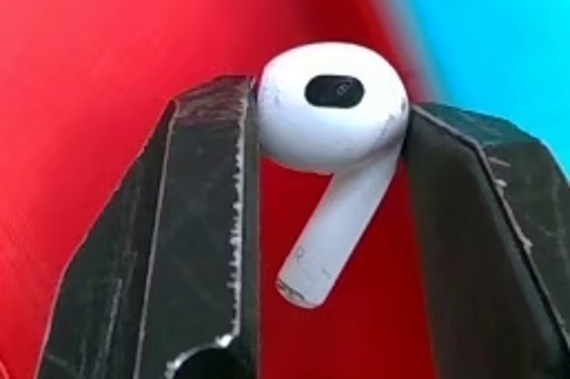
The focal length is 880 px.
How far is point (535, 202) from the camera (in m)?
0.073
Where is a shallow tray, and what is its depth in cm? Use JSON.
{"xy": [52, 91], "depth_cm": 13.9}
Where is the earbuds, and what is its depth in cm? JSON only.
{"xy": [324, 131], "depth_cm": 9.6}
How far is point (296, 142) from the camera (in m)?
0.097
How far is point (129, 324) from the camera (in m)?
0.061
